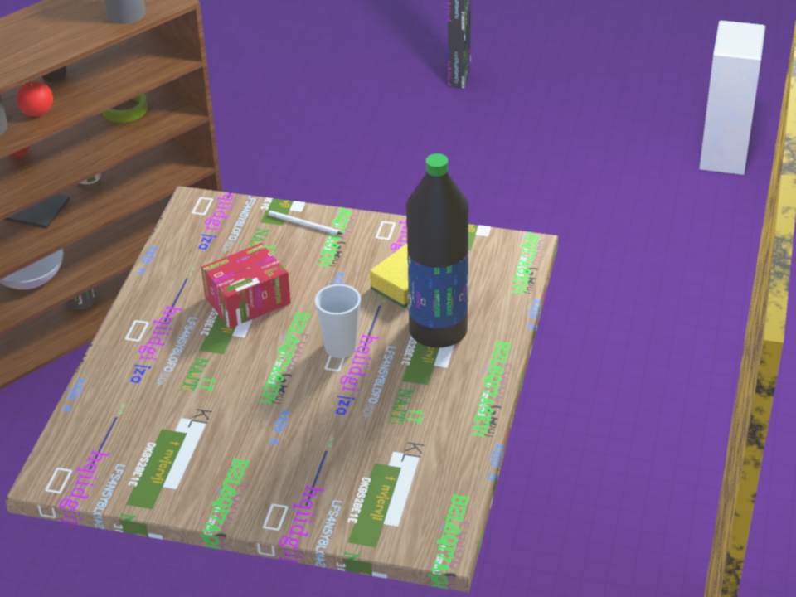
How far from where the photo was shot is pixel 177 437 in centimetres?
230.1

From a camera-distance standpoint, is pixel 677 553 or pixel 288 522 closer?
pixel 288 522

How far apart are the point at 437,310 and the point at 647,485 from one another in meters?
1.078

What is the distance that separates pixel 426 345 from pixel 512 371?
137 millimetres

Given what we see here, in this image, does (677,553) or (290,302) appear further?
(677,553)

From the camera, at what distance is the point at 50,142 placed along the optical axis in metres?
3.483

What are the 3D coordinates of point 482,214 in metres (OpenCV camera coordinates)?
(0.202, -0.202, 3.955)

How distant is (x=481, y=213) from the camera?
395.8 centimetres

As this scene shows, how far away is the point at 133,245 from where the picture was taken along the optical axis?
12.008 ft

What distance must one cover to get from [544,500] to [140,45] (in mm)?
1281

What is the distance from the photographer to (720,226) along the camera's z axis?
3900 mm

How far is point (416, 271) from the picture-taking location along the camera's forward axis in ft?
7.689

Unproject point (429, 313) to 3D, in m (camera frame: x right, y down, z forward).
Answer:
(0.045, 0.022, 2.384)

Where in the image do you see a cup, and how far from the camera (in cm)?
(338, 318), 235.1 cm

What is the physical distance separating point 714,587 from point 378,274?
675mm

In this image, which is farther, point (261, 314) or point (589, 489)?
point (589, 489)

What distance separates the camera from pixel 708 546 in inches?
124.90

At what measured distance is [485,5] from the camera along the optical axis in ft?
15.309

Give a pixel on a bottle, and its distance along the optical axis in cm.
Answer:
(437, 258), 231.1 cm
